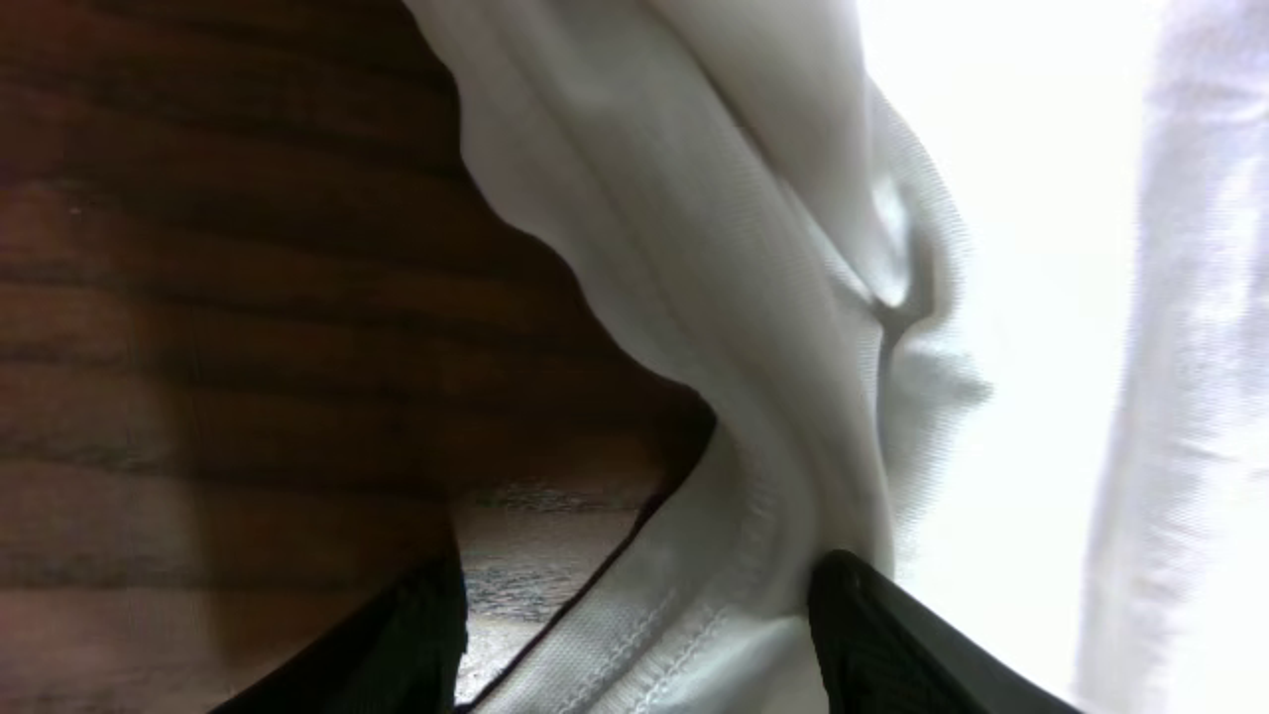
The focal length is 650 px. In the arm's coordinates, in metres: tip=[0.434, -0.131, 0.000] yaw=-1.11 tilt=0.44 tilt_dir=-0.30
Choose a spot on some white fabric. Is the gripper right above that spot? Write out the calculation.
White fabric: at (869, 286)
Going straight down, the gripper lands at: (621, 567)
Error right in the image: about 0.040 m
Error up in the image: about 0.045 m
Image right, in the arm's axes = (cos(yaw), sin(yaw)) = (cos(-1.11), sin(-1.11)) = (0.445, -0.896)
Image up, in the arm's axes = (-sin(yaw), cos(yaw)) = (0.896, 0.445)
Move = error right * image right + error up * image up = 0.040 * (0.445, -0.896) + 0.045 * (0.896, 0.445) = (0.058, -0.016) m
Target = tip + move = (0.434, -0.131) + (0.058, -0.016) = (0.492, -0.147) m
Length of the move = sqrt(0.058^2 + (-0.016)^2) = 0.060 m
Lined up (within 0.02 m)? 0.060 >= 0.02, so no
